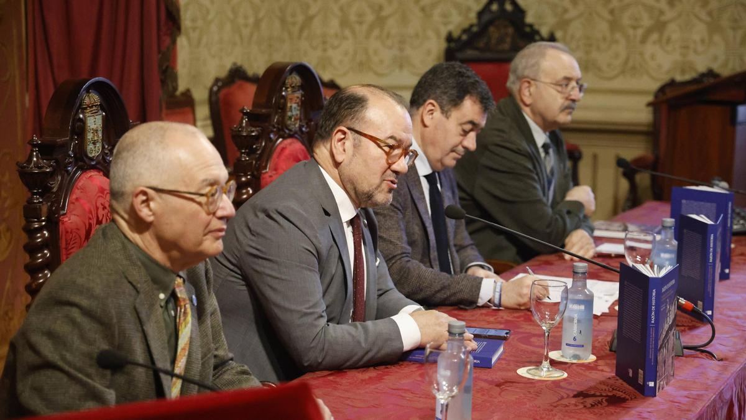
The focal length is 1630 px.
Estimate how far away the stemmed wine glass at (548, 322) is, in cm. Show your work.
Edges: (548, 279), (545, 376)
True size ≈ 20.0 cm
Apparent size = √((548 − 545)² + (376 − 279)²) = 97 px
Distance = focal length × true size / apparent size = 1630 × 20.0 / 97 = 336.1 cm
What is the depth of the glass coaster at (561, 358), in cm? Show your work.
Edges: (548, 353), (596, 360)
True size ≈ 10.2 cm
Apparent size = √((596 − 548)² + (360 − 353)²) = 49 px
Distance = focal length × true size / apparent size = 1630 × 10.2 / 49 = 339.3 cm
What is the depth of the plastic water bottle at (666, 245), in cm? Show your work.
Edges: (666, 217), (664, 267)
True size ≈ 12.4 cm
Apparent size = √((666 − 664)² + (267 − 217)²) = 50 px
Distance = focal length × true size / apparent size = 1630 × 12.4 / 50 = 404.2 cm
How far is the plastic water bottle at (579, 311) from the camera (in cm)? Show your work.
Edges: (581, 262), (575, 360)
True size ≈ 20.8 cm
Apparent size = √((581 − 575)² + (360 − 262)²) = 98 px
Distance = focal length × true size / apparent size = 1630 × 20.8 / 98 = 346.0 cm
